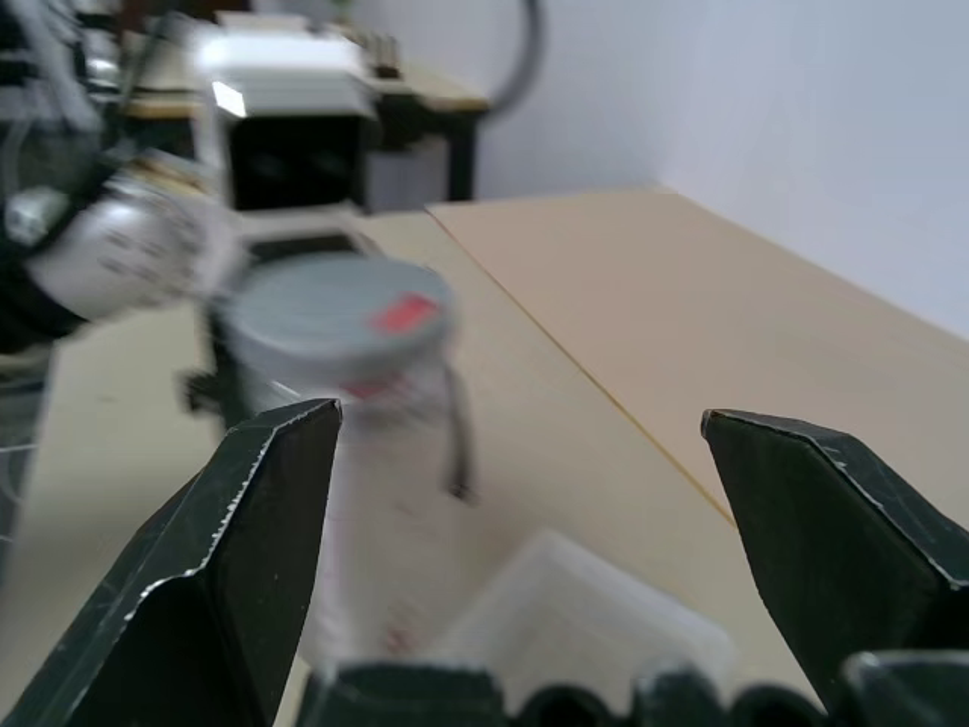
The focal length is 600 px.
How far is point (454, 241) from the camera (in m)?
0.710
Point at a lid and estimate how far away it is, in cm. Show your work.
Position in the image: (327, 318)
Edge pixels: (227, 328), (452, 308)
Size in the image = √((452 - 227)² + (328 - 308)²) = 226 px
Real size ≈ 5.2 cm
Distance = focal length × real size / size in the image = 600 × 5.2 / 226 = 13.8 cm
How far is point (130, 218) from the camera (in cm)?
24.7
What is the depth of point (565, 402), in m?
0.465
